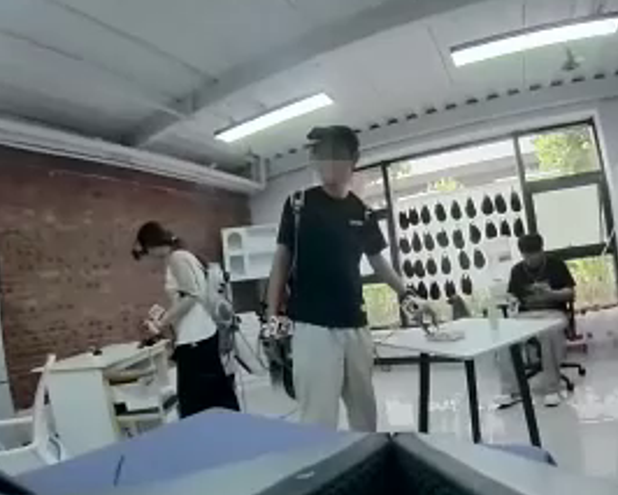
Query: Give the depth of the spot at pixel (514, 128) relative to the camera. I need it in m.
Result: The depth is 3.57m.
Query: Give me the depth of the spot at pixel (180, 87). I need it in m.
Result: 3.09m, roughly.
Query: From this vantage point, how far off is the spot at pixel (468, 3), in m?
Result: Depth: 1.85m.
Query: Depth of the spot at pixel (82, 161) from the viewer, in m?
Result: 3.42m from the camera.
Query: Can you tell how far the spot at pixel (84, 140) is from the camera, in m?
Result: Around 3.10m.
